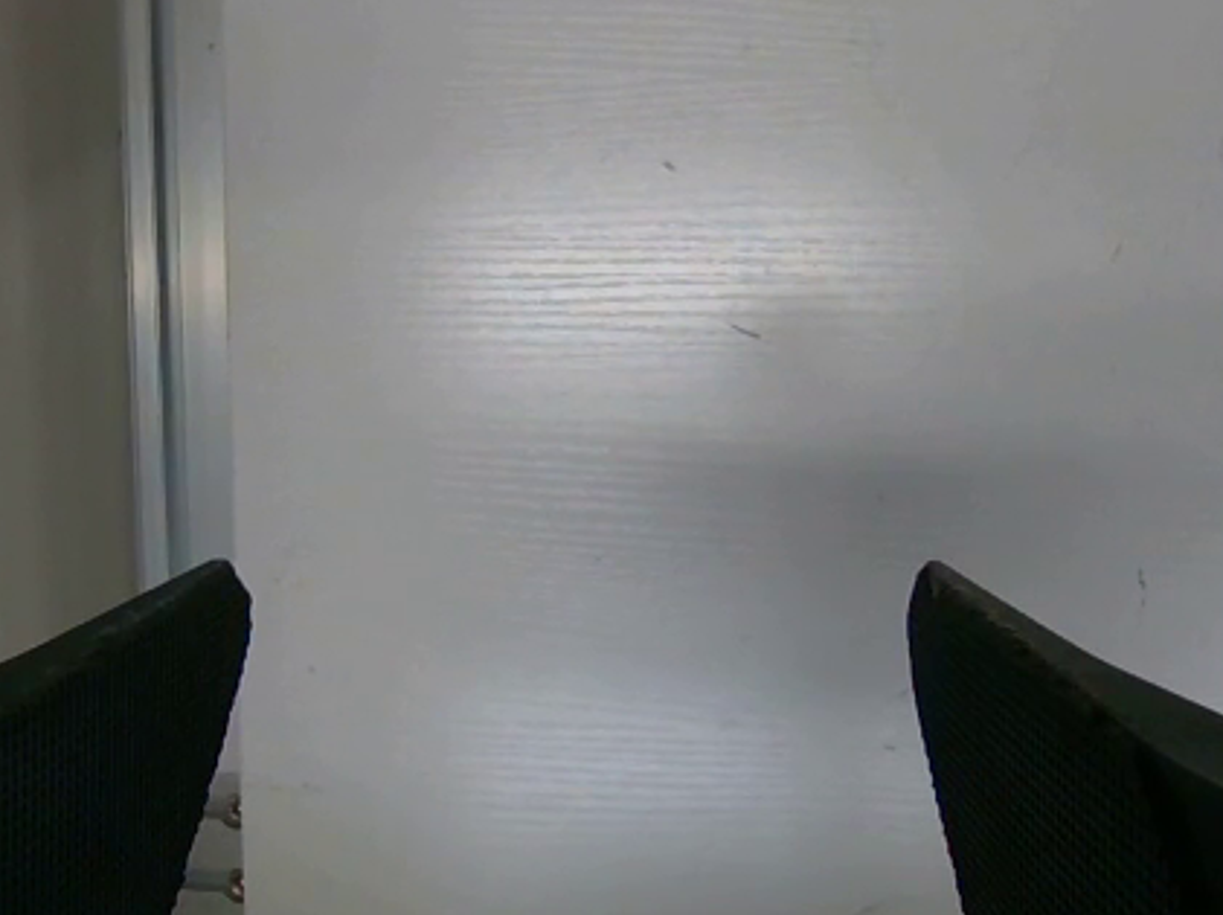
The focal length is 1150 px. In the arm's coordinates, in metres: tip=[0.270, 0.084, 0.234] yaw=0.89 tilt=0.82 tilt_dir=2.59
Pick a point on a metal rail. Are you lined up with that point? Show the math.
Metal rail: pixel (169, 320)
Where the gripper would land, going straight down: (698, 455)
Error right in the picture ≈ -0.183 m
Error up in the picture ≈ 0.043 m
Picture right, in the arm's axes = (cos(yaw), sin(yaw)) = (cos(0.89), sin(0.89)) = (0.629, 0.777)
Picture up, in the arm's axes = (-sin(yaw), cos(yaw)) = (-0.777, 0.629)
Move = error right * picture right + error up * picture up = -0.183 * (0.629, 0.777) + 0.043 * (-0.777, 0.629) = (-0.149, -0.115) m
New position = tip + move = (0.270, 0.084) + (-0.149, -0.115) = (0.121, -0.031) m
Distance to move = sqrt((-0.149)^2 + (-0.115)^2) = 0.188 m
Lined up (within 0.02 m)? 0.188 >= 0.02, so no
